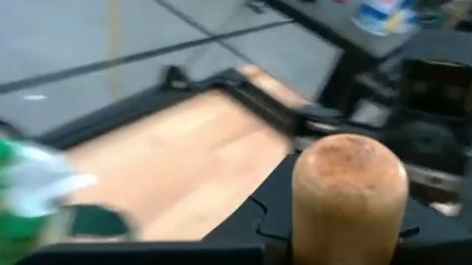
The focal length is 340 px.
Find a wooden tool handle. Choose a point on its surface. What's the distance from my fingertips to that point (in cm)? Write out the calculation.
Where the fingertips would meet: pixel (311, 165), depth ≈ 11.0 cm
Wooden tool handle: pixel (339, 261), depth ≈ 6.1 cm
Ahead = object depth − fingertip depth = 6.1 − 11.0 = -4.9 cm
Right of the fingertips ≈ 0.0 cm
Down from the fingertips ≈ 0.9 cm
Straight-line distance = √(ahead² + right² + down²) = √((-4.9)² + 0.0² + 0.9²) = 5.0 cm
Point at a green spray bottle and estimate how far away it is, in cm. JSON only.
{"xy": [31, 177], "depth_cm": 20.5}
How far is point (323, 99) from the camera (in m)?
1.035
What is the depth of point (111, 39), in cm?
230.6
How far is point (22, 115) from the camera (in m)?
1.536
